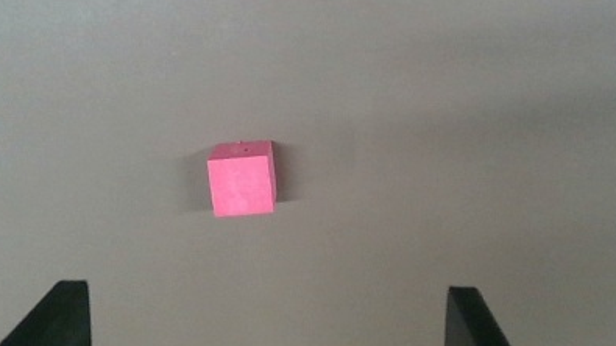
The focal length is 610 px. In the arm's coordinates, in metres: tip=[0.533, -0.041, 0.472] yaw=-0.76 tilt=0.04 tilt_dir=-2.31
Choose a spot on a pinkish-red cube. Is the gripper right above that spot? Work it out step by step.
Pinkish-red cube: at (242, 167)
Going straight down, the gripper lands at: (297, 95)
Offset right in the picture: about -0.055 m
Offset up in the picture: about -0.062 m
Picture right, in the arm's axes = (cos(yaw), sin(yaw)) = (cos(-0.76), sin(-0.76)) = (0.725, -0.689)
Picture up, in the arm's axes = (-sin(yaw), cos(yaw)) = (0.689, 0.725)
Move = offset right * picture right + offset up * picture up = -0.055 * (0.725, -0.689) + (-0.062) * (0.689, 0.725) = (-0.083, -0.007) m
Goal = tip + move = (0.533, -0.041) + (-0.083, -0.007) = (0.450, -0.048) m
Distance to move = sqrt((-0.083)^2 + (-0.007)^2) = 0.083 m
Lined up (within 0.02 m)? 0.083 >= 0.02, so no
